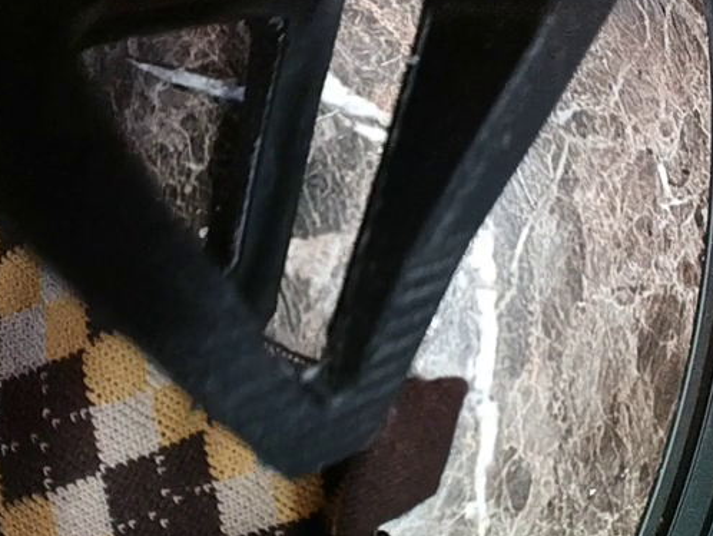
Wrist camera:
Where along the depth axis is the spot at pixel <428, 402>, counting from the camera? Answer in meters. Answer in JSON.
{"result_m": 0.108}
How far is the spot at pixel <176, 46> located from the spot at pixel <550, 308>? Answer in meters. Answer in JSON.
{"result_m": 0.114}
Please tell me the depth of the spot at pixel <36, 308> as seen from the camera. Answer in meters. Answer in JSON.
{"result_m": 0.089}
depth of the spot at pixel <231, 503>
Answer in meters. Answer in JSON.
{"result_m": 0.094}
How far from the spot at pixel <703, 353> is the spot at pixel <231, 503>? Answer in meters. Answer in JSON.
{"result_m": 0.153}
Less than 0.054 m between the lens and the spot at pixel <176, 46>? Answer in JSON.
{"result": false}
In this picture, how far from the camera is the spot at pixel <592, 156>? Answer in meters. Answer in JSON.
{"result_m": 0.130}
